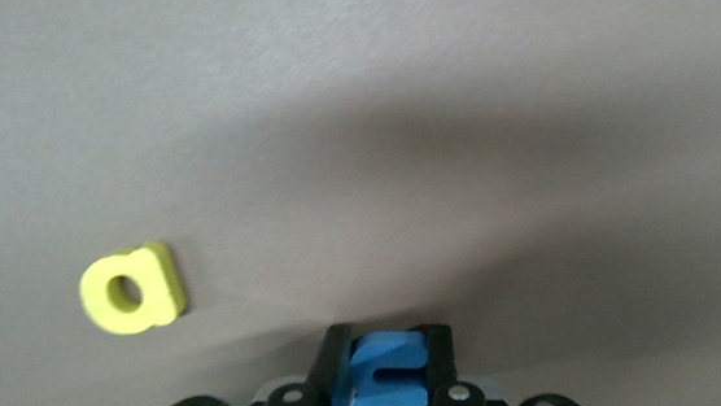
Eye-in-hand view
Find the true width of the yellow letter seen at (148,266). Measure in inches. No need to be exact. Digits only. 1
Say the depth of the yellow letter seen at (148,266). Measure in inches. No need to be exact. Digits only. 6
